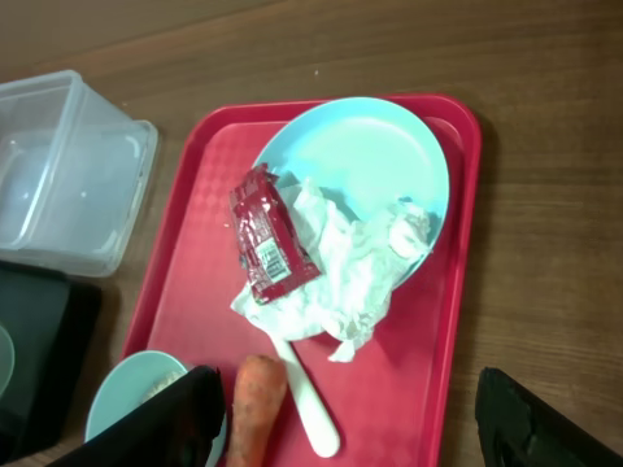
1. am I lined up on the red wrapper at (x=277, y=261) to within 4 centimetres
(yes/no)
No.
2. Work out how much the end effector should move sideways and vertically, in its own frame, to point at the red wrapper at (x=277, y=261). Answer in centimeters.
Left 5.4 centimetres and down 8.3 centimetres.
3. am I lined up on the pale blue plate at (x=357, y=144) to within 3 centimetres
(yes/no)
Yes.
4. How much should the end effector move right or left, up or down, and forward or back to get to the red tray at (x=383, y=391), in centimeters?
Right 2.6 centimetres, down 15.9 centimetres and forward 15.7 centimetres.
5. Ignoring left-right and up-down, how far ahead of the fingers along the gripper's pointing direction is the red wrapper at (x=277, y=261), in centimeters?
Approx. 21.3 centimetres.
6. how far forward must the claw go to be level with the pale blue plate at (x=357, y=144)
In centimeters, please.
Approx. 29.6 centimetres.
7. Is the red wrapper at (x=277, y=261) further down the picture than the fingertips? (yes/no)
No.
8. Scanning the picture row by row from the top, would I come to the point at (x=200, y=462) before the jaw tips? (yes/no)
No.
